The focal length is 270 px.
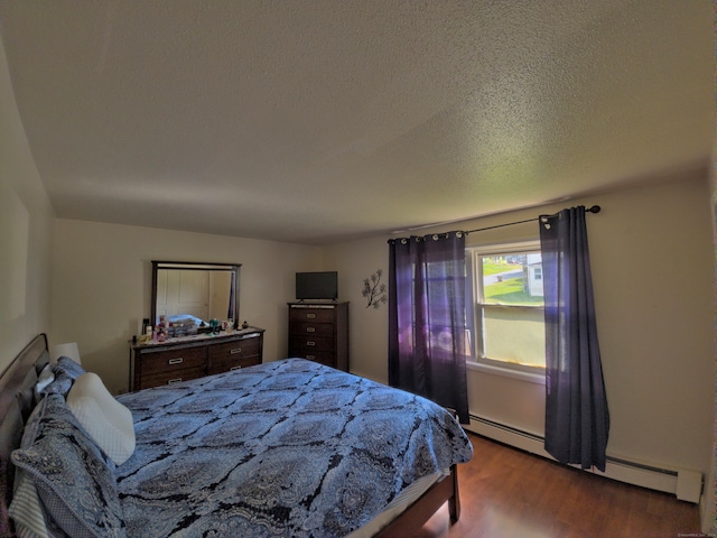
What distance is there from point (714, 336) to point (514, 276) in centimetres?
132

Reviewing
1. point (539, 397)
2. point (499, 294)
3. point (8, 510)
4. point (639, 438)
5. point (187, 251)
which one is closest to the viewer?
point (8, 510)

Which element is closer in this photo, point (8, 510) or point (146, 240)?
point (8, 510)

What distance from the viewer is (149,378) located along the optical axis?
288cm

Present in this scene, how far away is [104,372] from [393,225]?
3.67 m

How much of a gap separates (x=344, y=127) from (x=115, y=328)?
11.7 ft

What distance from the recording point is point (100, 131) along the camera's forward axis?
3.93 ft

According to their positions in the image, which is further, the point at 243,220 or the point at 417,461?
the point at 243,220

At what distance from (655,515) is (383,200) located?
284cm

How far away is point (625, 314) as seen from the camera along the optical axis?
2105 millimetres

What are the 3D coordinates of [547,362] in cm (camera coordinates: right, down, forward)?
(166, 82, 237)

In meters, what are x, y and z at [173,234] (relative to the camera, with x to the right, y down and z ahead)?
(-2.40, -0.44, 3.47)

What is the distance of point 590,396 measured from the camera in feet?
7.00

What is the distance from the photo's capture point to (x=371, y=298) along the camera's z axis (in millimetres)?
4109

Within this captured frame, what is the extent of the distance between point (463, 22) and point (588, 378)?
2.60m

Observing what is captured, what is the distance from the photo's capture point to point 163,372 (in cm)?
296

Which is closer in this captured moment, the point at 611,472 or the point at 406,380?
the point at 611,472

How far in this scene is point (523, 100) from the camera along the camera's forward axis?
1.03 meters

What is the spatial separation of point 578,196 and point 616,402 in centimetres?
167

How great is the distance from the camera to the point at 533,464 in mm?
2340

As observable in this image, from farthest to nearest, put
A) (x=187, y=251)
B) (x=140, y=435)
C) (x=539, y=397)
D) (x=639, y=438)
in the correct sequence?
(x=187, y=251) → (x=539, y=397) → (x=639, y=438) → (x=140, y=435)

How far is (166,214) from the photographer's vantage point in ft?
8.79

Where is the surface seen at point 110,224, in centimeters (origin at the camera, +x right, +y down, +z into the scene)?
(-284, -51, 307)
